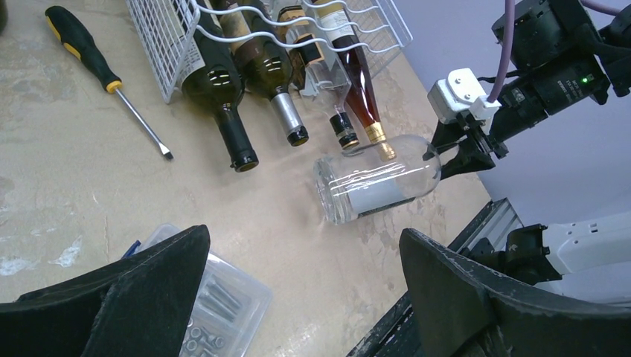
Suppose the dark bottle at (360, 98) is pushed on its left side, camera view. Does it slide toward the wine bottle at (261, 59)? No.
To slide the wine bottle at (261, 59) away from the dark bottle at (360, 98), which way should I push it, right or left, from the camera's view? Left.
